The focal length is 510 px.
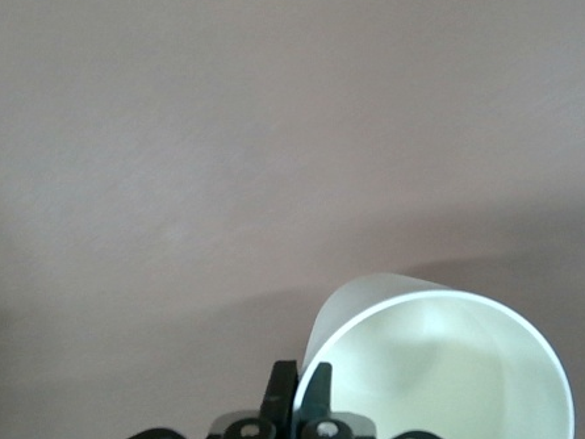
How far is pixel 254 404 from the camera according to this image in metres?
0.280

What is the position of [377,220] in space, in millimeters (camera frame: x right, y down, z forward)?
(46, 0, 270)

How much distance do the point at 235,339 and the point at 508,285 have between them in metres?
0.149

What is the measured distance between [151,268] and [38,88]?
116 mm

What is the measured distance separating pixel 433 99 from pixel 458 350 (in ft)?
0.434

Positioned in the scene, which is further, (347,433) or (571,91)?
(571,91)

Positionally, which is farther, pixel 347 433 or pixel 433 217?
pixel 433 217

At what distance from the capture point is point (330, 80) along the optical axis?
27.1 cm

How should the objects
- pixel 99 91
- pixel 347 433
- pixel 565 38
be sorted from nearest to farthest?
1. pixel 347 433
2. pixel 565 38
3. pixel 99 91

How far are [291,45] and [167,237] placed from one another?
0.123 metres

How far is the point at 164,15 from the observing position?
27.9 cm

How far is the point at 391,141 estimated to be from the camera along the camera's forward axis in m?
0.268

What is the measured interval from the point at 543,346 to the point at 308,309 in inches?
5.53

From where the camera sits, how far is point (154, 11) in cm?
28.0

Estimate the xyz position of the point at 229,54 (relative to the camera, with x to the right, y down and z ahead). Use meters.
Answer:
(-0.033, -0.089, 0.276)

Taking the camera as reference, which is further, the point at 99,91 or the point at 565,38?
the point at 99,91

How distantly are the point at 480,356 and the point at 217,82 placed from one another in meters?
0.190

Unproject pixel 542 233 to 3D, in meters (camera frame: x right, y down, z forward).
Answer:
(0.133, 0.007, 0.261)

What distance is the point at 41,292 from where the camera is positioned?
29.1 cm

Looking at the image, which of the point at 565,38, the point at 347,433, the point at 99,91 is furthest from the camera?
the point at 99,91

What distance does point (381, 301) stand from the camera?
0.143 m

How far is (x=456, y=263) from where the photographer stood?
266mm

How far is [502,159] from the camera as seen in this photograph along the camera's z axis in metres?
0.262
